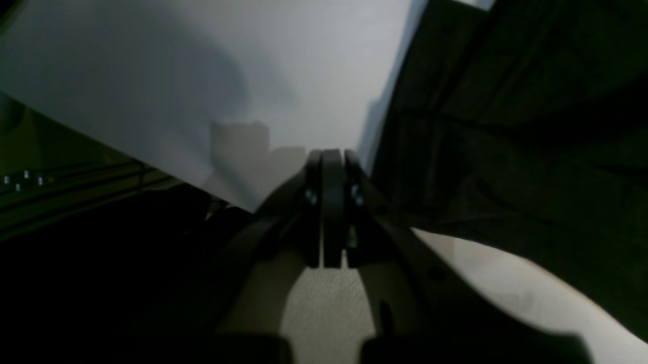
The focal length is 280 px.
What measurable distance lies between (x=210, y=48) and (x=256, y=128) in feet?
0.215

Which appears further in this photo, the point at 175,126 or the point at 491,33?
the point at 175,126

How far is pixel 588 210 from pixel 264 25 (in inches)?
8.79

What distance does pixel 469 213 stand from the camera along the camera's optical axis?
155mm

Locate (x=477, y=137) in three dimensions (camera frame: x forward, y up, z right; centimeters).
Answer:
(15.1, 2.6, 8.1)

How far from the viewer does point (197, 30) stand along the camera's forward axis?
0.195 m

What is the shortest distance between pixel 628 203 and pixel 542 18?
11.0 cm

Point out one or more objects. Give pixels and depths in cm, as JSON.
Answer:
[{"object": "cloth", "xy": [507, 126], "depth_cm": 15.1}]

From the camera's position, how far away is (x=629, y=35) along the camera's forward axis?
0.132 metres

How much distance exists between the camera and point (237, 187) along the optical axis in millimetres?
213

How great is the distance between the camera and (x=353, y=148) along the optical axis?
0.588 feet

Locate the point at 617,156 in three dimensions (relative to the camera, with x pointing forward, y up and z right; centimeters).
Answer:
(14.4, 1.5, 15.3)

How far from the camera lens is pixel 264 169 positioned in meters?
0.203

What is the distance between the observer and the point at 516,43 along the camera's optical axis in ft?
0.470

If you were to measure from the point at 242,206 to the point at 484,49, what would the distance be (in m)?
0.189

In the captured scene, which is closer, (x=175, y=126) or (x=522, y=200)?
(x=522, y=200)

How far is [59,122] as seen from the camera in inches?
9.53
